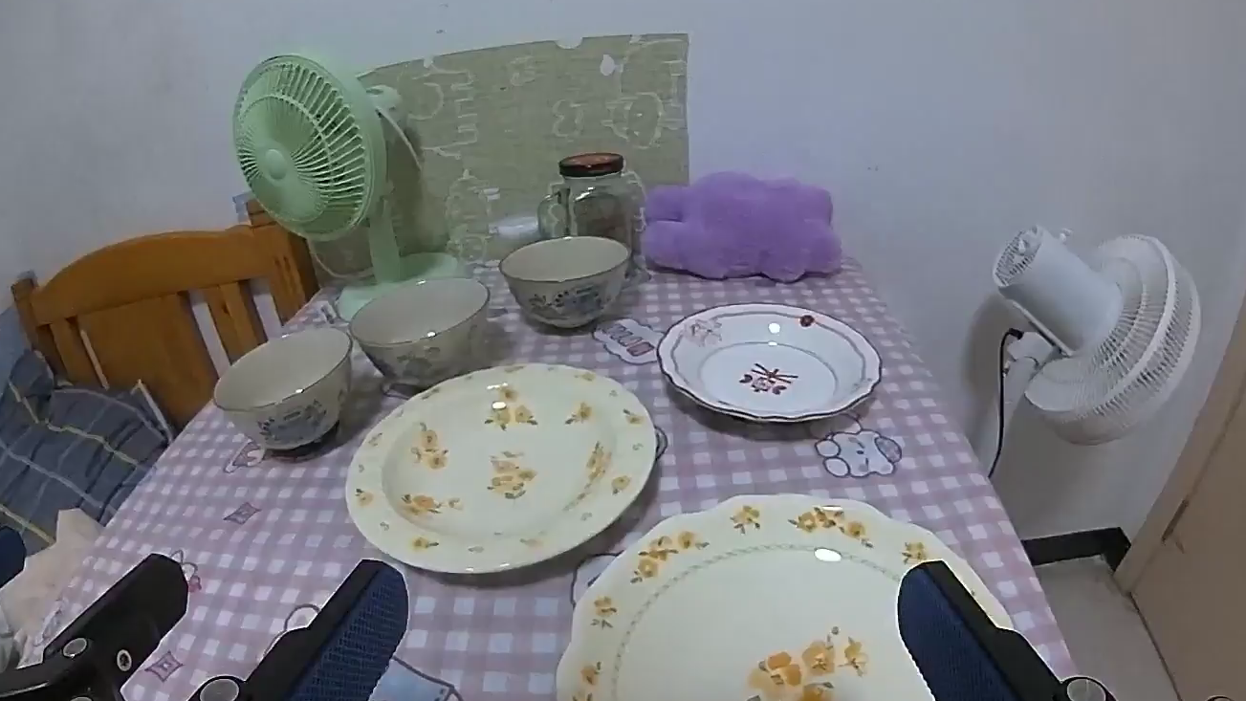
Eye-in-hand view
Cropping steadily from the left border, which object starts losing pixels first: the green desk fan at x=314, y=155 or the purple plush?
the green desk fan
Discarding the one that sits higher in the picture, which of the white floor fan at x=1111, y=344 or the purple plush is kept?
the white floor fan
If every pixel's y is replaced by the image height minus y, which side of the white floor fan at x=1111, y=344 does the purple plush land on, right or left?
left
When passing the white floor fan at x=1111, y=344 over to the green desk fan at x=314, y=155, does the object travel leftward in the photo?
yes
